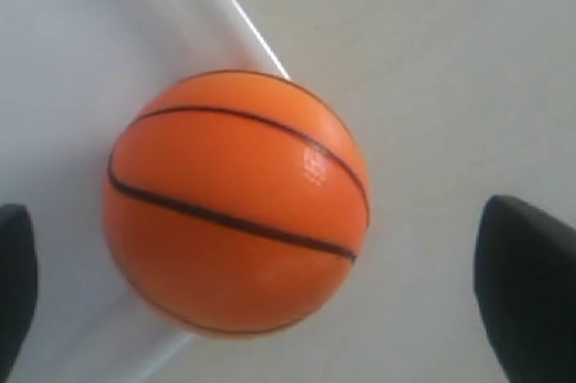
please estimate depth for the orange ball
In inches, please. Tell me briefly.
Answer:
The distance between the lens and the orange ball is 4.6 inches.
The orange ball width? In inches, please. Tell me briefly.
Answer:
The true width of the orange ball is 2.1 inches.
